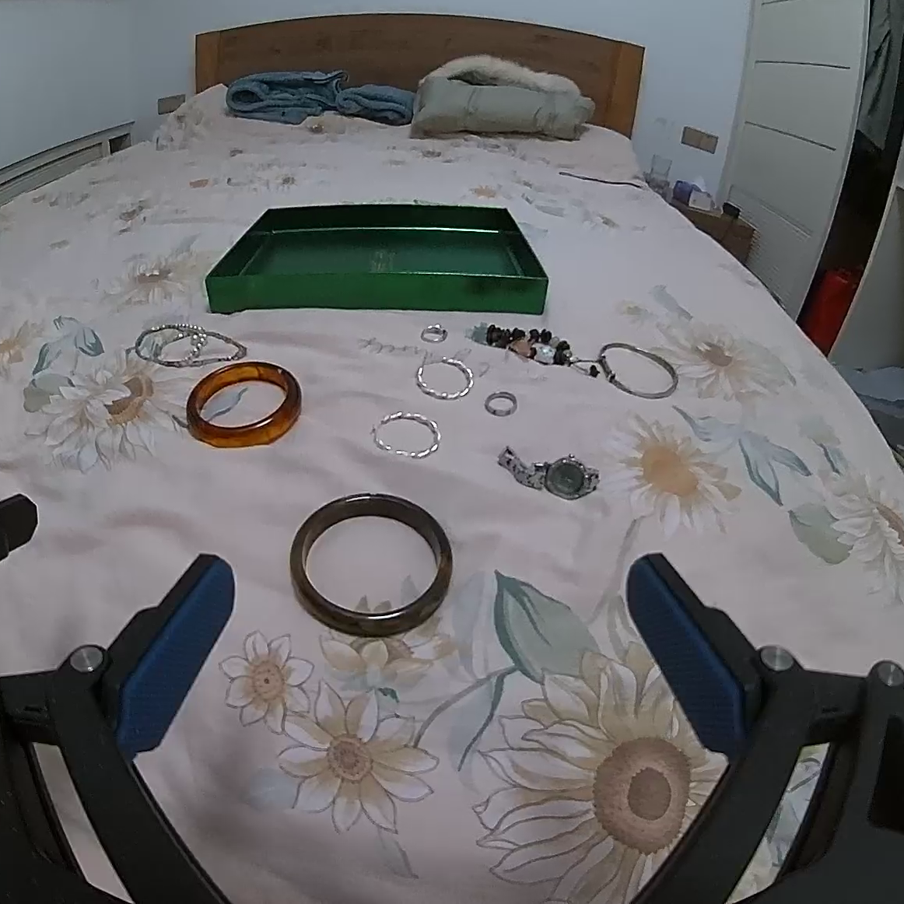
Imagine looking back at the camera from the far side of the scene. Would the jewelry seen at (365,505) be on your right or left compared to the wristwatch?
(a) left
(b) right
b
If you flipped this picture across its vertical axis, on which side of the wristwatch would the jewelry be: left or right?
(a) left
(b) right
b
